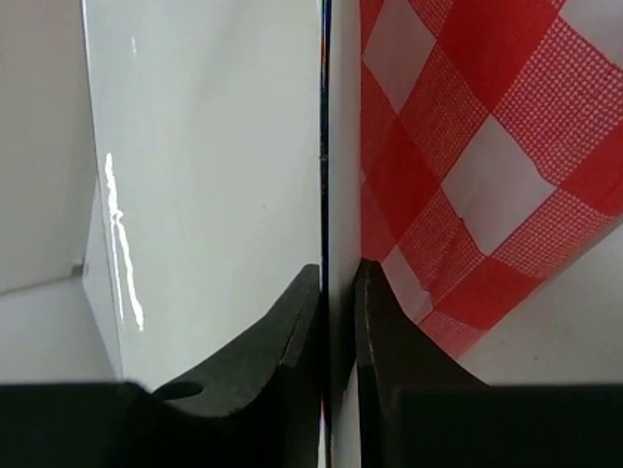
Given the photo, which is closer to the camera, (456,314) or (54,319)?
(456,314)

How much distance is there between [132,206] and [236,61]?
8.0 cm

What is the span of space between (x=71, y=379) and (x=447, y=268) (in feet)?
2.376

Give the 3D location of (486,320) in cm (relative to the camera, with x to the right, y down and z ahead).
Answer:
(5.6, 2.8, 18.7)

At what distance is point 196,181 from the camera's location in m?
0.224

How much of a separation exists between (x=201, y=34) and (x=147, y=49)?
0.026 meters

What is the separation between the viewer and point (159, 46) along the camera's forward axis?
21.8cm

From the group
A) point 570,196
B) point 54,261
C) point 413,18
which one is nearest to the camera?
point 570,196

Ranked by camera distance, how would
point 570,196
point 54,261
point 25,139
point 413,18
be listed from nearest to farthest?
point 570,196 < point 413,18 < point 25,139 < point 54,261

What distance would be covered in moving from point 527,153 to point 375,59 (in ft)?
0.223

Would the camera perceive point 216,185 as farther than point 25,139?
No

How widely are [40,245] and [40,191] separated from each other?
121 millimetres

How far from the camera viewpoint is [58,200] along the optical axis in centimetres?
67.4

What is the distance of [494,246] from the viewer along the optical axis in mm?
163

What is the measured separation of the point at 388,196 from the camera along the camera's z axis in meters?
0.200

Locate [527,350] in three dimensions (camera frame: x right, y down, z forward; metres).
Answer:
(0.071, 0.038, 0.190)

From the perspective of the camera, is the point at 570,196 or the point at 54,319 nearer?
the point at 570,196

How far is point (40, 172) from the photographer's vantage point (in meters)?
0.612

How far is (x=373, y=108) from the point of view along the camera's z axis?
19.7 cm

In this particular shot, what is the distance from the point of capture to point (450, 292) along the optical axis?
0.185 m

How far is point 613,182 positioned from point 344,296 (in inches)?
2.83

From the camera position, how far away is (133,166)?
0.240 metres

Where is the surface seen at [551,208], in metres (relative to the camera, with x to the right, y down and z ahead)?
(0.062, -0.007, 0.147)
